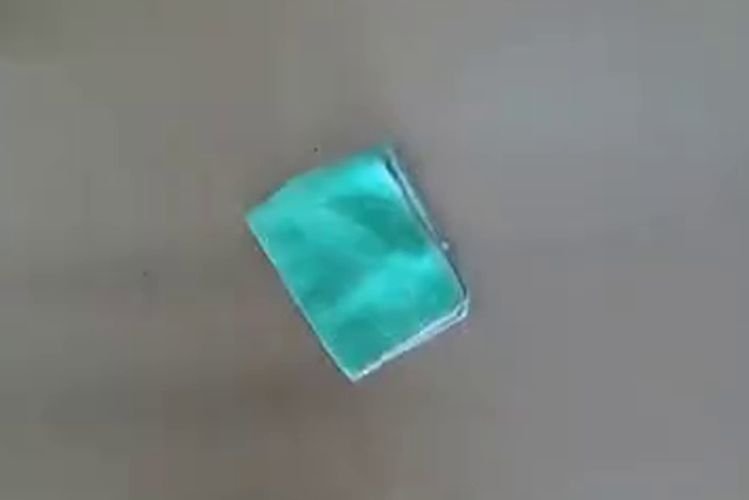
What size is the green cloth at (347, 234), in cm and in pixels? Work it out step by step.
Real size ≈ 14.6 cm
Endpoints: (312, 172), (411, 346)
Size in the image = √((411 - 312)² + (346 - 172)²) = 200 px
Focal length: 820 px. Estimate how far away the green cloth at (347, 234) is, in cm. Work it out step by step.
Distance from the camera = focal length · real size / size in the image = 820 · 14.6 / 200 = 59.9 cm
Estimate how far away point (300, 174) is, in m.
0.598
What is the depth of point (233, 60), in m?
0.588
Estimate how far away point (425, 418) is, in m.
0.622
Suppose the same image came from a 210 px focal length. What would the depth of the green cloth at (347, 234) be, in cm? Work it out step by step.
Distance from the camera = focal length · real size / size in the image = 210 · 14.6 / 200 = 15.3 cm
